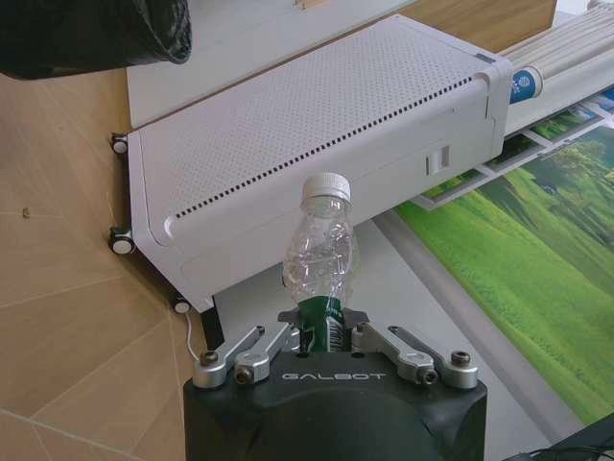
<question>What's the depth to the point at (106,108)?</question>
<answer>Approx. 52.2 inches.</answer>
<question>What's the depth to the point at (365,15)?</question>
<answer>Approx. 51.2 inches.</answer>
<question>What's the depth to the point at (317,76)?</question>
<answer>Approx. 44.0 inches.</answer>
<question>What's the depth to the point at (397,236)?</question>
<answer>Approx. 49.9 inches.</answer>
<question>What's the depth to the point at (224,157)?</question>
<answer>Approx. 38.0 inches.</answer>
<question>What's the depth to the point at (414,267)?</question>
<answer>Approx. 46.2 inches.</answer>
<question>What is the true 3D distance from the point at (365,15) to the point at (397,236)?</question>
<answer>Approx. 30.6 inches.</answer>
